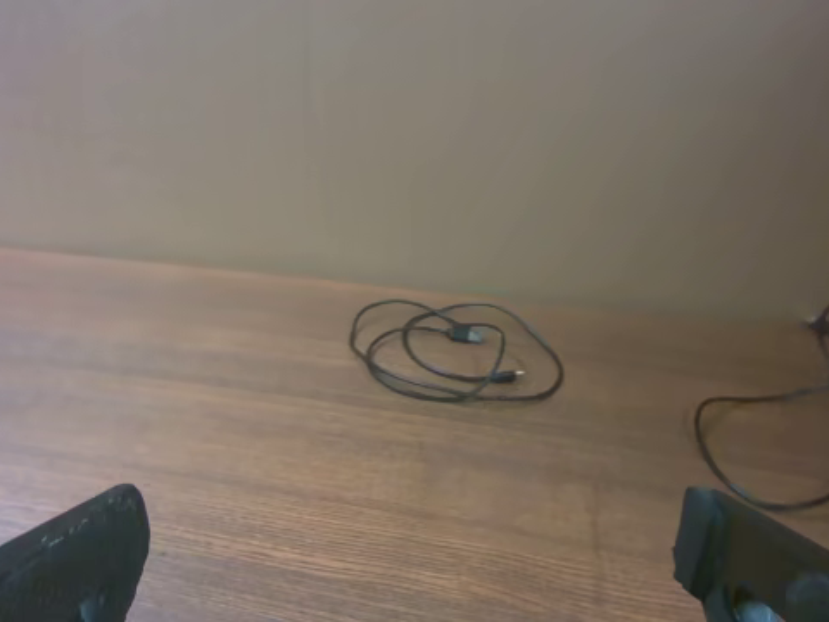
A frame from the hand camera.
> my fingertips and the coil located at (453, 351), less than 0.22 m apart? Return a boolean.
False
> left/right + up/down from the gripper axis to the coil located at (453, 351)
0.027 m to the right / 0.179 m down
